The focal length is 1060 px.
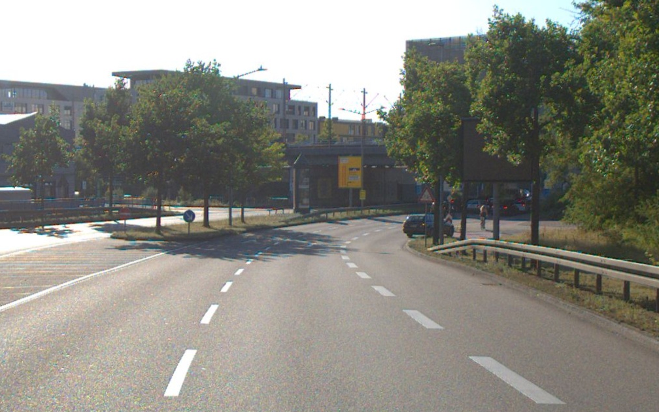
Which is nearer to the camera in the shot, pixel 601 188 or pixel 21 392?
pixel 21 392

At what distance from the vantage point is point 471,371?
10835mm

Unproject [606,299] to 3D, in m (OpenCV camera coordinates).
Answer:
(4.76, 1.54, 18.35)

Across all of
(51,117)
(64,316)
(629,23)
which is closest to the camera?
(64,316)

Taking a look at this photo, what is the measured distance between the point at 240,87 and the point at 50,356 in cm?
5552

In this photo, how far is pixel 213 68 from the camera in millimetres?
64911

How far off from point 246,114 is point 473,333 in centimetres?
5277

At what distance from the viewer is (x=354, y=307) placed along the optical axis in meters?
18.1

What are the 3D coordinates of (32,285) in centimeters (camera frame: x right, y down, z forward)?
(-594, 151, 2091)

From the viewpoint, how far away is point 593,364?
38.4 ft

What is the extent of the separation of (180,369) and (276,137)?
65190mm

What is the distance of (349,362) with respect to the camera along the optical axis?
11.1 meters

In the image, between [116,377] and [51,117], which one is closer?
[116,377]

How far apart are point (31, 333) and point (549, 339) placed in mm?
6687

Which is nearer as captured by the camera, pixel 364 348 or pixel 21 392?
pixel 21 392

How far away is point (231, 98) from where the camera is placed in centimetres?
6430

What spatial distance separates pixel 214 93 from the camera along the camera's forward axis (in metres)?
62.7

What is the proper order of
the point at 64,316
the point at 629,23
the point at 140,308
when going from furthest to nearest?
the point at 629,23 > the point at 140,308 > the point at 64,316

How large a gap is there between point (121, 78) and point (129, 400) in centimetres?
7174

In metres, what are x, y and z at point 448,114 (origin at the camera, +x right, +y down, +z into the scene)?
(4.55, -3.33, 40.75)

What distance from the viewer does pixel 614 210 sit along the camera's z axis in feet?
200

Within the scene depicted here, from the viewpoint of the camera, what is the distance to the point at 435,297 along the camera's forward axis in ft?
68.5

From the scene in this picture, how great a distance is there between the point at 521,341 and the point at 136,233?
39.4 meters
